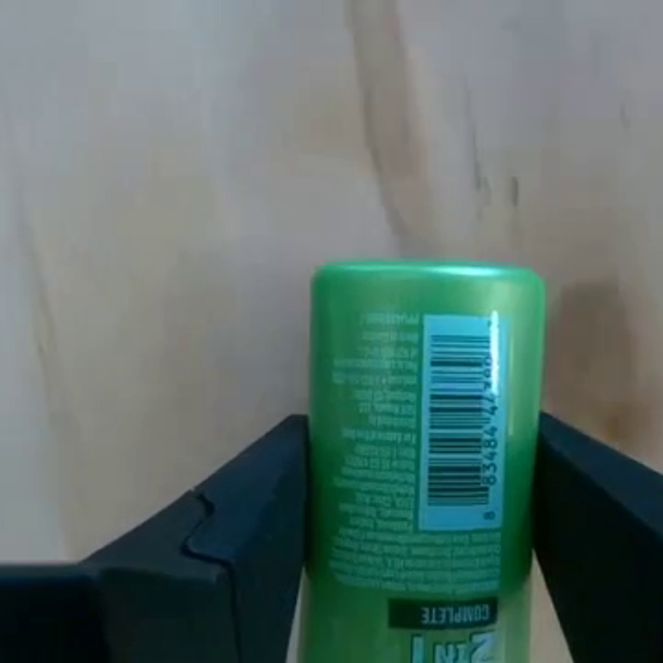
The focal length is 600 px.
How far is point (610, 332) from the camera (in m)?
0.110
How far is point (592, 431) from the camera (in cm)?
11.2
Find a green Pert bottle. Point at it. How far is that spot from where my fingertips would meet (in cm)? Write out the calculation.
Where the fingertips would meet: pixel (424, 434), depth ~ 10.9 cm
Green Pert bottle: pixel (430, 328), depth ~ 7.9 cm
Ahead = object depth - fingertip depth = 7.9 - 10.9 = -3.0 cm
Right of the fingertips ~ -0.2 cm
Down from the fingertips ~ -1.9 cm
Straight-line distance = sqrt(ahead**2 + right**2 + down**2) = sqrt((-3.0)**2 + (-0.2)**2 + (-1.9)**2) = 3.6 cm
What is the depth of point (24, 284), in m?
0.126
